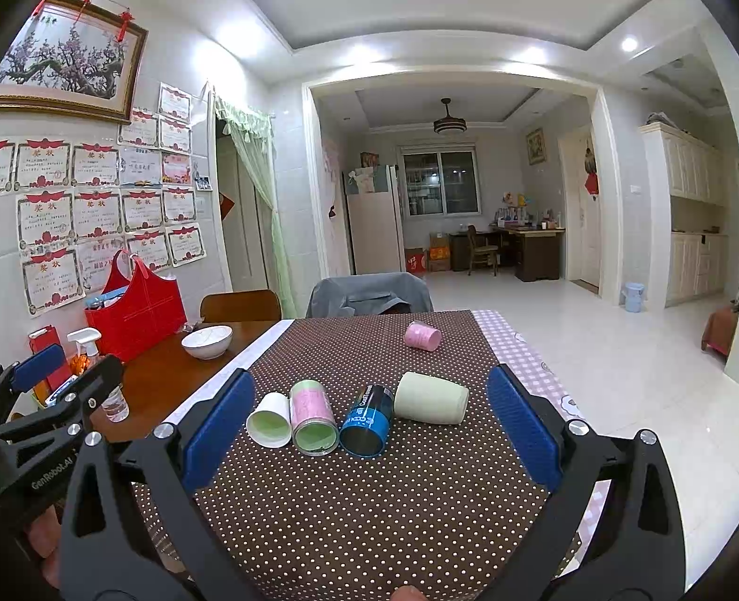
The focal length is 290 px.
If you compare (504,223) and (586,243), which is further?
(504,223)

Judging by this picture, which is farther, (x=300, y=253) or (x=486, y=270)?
(x=486, y=270)

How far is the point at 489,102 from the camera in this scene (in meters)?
3.23

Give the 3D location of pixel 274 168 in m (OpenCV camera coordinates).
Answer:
(-0.871, -1.198, 2.358)

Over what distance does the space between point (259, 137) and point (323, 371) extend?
2.22m

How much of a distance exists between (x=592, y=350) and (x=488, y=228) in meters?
3.60

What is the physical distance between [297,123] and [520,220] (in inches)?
159.18

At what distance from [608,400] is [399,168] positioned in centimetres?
470.7

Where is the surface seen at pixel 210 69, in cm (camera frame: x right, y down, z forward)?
(-108.9, -154.0, 126.7)

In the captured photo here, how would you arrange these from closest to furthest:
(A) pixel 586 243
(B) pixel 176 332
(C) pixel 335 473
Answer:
(C) pixel 335 473 < (B) pixel 176 332 < (A) pixel 586 243

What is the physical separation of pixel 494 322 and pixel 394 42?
7.789 ft

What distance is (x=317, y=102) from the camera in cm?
247.4

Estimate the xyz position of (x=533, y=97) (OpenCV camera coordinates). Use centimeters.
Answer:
(216.1, -263.9, 266.0)

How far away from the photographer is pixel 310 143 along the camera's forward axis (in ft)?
7.60

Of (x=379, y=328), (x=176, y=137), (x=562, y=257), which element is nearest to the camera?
(x=379, y=328)

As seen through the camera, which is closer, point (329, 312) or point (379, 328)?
point (379, 328)

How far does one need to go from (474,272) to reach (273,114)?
3720mm

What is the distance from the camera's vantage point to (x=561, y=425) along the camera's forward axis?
68mm

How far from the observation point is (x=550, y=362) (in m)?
1.71

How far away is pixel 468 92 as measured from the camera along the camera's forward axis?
2.94 meters

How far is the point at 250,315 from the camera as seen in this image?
116.5 centimetres

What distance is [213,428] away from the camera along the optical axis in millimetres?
77

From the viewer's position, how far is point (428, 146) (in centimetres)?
460.7
